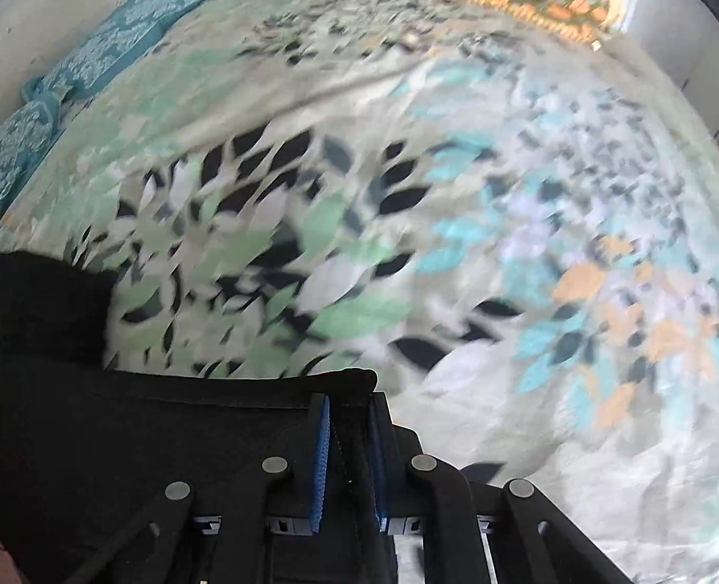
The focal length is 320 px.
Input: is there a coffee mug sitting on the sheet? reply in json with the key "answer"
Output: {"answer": "no"}
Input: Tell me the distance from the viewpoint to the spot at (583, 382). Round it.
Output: 17 centimeters from the camera.
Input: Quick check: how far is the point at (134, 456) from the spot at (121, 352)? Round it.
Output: Roughly 9 centimeters in a straight line.
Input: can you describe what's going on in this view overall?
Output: a black two-jaw gripper is holding the edge of a piece of black fabric. underneath is a pale sheet with a leaf print in green, black, blue and peach. there's some teal patterned fabric at the upper left and something orange and yellow patterned at the top.
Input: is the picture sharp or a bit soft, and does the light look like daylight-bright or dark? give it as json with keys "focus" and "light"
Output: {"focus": "a bit soft", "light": "bright"}
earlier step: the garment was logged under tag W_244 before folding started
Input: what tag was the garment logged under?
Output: tag W_244
